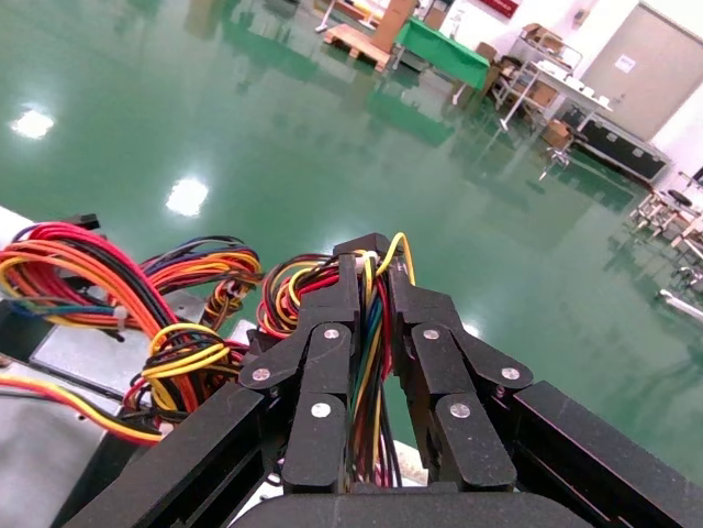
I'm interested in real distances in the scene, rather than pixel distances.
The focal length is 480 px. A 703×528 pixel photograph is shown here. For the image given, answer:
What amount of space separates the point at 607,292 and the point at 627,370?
42.95 inches

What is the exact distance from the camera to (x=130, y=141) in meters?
2.38

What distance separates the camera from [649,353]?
3.40 m

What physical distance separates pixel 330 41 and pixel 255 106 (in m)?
3.09

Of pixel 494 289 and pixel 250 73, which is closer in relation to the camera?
pixel 494 289

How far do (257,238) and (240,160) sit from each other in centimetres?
71.8

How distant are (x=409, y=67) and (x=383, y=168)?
4074 millimetres

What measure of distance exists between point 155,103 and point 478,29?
22.311ft

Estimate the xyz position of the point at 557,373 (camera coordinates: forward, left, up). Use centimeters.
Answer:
(269.3, -115.2, -61.3)

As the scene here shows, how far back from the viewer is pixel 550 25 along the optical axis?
781.8cm

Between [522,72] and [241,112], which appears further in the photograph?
[522,72]

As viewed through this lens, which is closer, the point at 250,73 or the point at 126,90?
the point at 126,90

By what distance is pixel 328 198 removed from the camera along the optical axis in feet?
9.86

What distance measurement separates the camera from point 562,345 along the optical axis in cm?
297.3

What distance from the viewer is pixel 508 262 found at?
355.3 cm

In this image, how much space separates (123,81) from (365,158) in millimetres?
1777

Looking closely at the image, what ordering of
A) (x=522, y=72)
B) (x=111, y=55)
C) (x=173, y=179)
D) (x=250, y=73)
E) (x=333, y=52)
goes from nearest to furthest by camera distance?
(x=173, y=179) → (x=111, y=55) → (x=250, y=73) → (x=333, y=52) → (x=522, y=72)

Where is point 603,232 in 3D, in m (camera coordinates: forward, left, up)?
(5.314, -2.772, 0.343)

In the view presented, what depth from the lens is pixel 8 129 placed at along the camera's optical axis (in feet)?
6.51

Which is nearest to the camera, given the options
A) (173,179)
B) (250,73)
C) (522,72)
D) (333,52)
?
(173,179)

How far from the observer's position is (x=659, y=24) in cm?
765.2

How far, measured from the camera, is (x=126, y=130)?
7.991 feet

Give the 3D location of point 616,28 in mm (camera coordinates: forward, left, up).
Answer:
(7738, -4244, 3773)
